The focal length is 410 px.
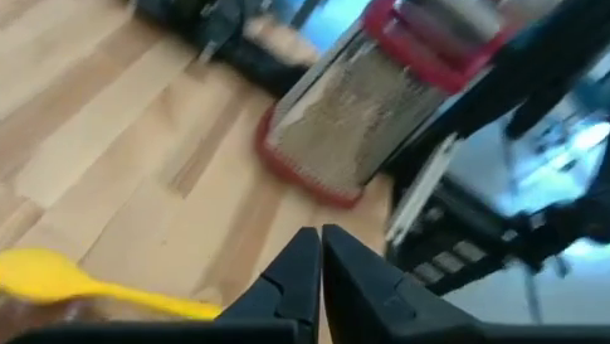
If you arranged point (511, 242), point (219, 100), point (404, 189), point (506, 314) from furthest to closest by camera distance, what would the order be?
point (506, 314) > point (511, 242) > point (404, 189) > point (219, 100)

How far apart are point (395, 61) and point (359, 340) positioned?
34.8cm

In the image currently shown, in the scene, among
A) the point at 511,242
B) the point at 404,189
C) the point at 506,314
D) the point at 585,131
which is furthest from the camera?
the point at 585,131

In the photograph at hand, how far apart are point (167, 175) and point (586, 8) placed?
1.404 feet

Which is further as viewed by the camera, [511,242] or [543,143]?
[543,143]

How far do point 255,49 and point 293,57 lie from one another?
93mm

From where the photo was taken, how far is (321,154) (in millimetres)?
458

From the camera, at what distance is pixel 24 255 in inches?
11.09

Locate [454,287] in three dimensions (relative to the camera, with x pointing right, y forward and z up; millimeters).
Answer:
(247, 684, -192)

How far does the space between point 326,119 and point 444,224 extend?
29.2cm

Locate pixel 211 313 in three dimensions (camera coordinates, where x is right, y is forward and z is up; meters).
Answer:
(-0.076, 0.326, -0.114)

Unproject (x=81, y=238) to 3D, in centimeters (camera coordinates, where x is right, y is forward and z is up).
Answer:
(-17.9, 31.5, -5.3)

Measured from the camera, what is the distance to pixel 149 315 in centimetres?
30.9

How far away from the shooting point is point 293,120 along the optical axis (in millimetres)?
441

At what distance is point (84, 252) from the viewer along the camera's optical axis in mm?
312

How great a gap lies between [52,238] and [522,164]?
3.314 meters

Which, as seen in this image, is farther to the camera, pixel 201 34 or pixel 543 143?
pixel 543 143

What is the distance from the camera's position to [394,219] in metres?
0.527

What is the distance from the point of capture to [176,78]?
47.3 cm

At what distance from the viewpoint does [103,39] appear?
44.6 cm

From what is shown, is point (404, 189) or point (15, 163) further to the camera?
point (404, 189)

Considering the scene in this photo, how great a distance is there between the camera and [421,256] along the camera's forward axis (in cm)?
66.1

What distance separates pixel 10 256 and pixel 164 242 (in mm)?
113
